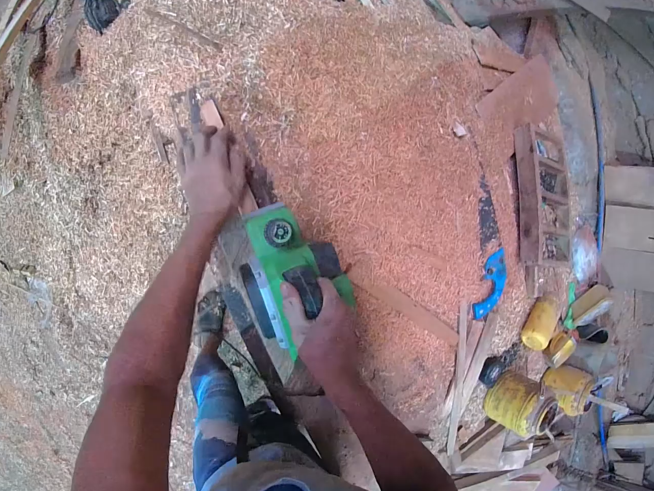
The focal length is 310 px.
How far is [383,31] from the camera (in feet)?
1.96

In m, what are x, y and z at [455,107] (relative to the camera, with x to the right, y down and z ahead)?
(0.304, -0.321, 0.636)

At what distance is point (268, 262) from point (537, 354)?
99.0 centimetres

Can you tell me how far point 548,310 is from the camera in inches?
28.53

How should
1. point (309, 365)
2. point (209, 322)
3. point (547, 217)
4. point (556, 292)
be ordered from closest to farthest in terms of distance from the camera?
1. point (309, 365)
2. point (547, 217)
3. point (556, 292)
4. point (209, 322)

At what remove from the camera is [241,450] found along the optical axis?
529mm

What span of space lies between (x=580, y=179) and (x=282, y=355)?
112.9 centimetres

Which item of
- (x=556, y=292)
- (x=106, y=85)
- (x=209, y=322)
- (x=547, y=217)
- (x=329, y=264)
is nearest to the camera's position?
(x=329, y=264)

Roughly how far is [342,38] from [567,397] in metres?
1.25

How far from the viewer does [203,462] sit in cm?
50.4

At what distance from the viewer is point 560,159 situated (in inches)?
26.48

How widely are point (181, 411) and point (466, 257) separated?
4.064 ft

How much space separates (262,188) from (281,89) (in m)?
0.20

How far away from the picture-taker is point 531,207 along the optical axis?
656mm

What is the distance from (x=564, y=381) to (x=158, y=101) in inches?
56.41

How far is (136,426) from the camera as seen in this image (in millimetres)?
181

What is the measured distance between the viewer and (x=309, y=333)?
1.222 ft

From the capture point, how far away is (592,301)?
2.568 ft

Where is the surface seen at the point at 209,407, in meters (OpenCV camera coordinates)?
(-0.275, 0.387, 0.638)

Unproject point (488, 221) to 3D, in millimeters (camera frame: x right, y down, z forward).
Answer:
(396, -60, 693)

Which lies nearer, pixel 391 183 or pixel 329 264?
pixel 329 264

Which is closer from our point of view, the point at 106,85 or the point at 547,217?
the point at 106,85

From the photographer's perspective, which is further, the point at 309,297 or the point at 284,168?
the point at 284,168
